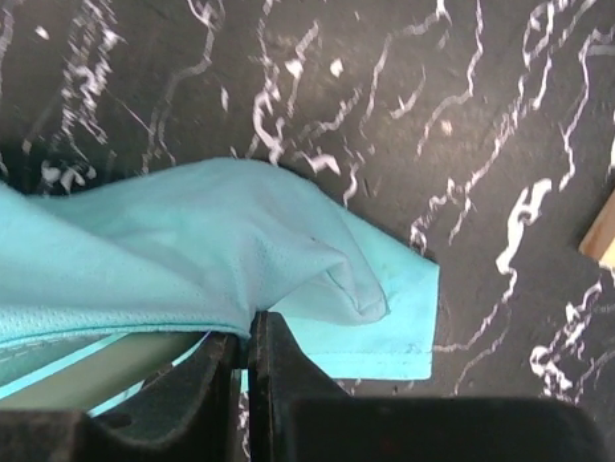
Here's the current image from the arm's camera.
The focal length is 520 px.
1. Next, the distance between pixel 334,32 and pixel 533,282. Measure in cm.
I'd say 16.8 centimeters.
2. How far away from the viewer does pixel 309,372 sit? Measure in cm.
9.6 centimeters or so.
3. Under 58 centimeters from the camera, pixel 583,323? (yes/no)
yes
